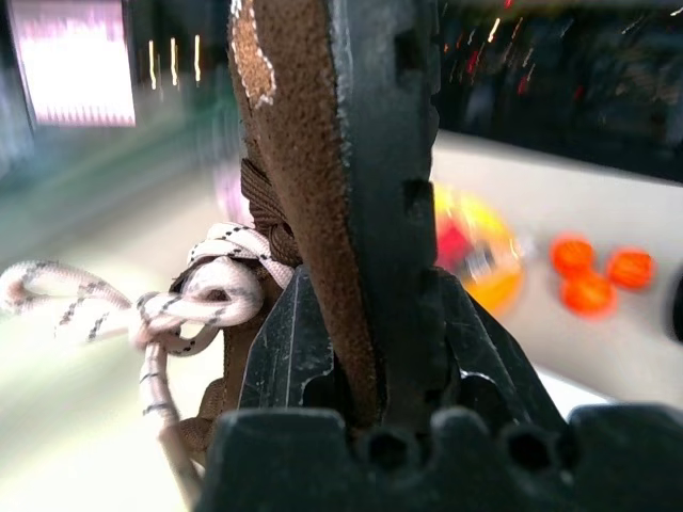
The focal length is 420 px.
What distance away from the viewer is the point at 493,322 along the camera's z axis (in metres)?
0.07

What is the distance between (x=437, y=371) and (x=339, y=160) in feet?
0.12

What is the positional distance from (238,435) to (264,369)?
1.4cm

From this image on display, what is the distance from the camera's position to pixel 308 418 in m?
0.06

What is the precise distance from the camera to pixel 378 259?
65 mm

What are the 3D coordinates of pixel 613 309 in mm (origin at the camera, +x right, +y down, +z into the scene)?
(259, 53, 395)

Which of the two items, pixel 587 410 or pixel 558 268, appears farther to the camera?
pixel 558 268

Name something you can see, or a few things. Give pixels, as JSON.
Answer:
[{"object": "loose laces", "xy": [160, 299]}]

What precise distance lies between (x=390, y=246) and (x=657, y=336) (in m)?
0.42

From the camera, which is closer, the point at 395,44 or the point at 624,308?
the point at 395,44

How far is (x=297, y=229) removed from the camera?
6.8cm

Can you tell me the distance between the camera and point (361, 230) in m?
0.07

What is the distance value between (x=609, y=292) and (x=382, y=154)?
0.42 m

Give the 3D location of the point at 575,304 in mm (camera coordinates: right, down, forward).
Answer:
(224, 48, 396)

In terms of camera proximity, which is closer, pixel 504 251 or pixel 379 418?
pixel 379 418

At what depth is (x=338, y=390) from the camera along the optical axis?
0.07 metres

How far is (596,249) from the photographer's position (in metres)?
0.45

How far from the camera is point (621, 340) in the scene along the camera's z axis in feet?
1.22
